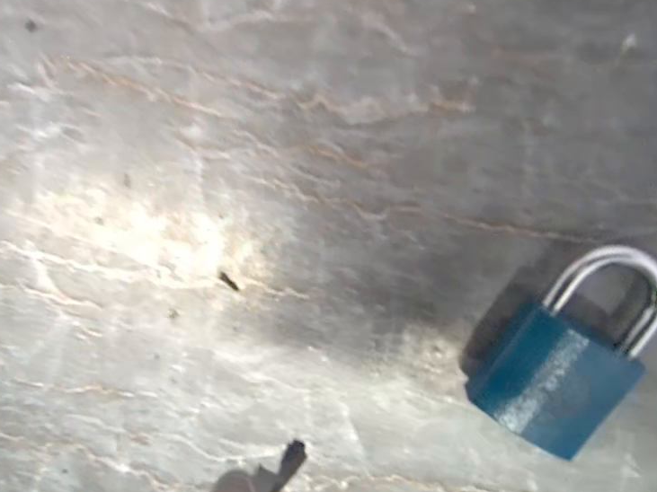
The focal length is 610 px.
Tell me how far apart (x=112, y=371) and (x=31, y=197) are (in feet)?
0.15

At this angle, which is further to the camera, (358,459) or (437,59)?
(358,459)

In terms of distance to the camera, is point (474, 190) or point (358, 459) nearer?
point (474, 190)

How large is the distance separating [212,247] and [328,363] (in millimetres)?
38

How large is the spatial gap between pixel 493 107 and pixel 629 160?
0.03m

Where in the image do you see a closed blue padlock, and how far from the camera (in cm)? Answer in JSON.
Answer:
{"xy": [560, 366], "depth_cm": 13.1}

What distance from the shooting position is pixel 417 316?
142 millimetres

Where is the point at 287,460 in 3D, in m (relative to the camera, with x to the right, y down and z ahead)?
(-0.012, 0.049, 0.153)

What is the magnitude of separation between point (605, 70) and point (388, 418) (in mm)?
84

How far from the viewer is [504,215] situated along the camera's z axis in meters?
0.13

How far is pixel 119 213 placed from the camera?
14.0 centimetres

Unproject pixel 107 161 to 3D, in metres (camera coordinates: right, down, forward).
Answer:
(-0.053, -0.019, 0.137)

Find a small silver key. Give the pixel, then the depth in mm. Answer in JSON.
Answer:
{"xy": [254, 481], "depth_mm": 147}

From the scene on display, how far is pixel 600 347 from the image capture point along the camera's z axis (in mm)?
130

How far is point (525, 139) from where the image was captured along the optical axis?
0.425 feet

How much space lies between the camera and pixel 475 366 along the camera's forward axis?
0.476 feet

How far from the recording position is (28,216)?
0.468 ft

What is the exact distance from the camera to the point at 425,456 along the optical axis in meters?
0.15
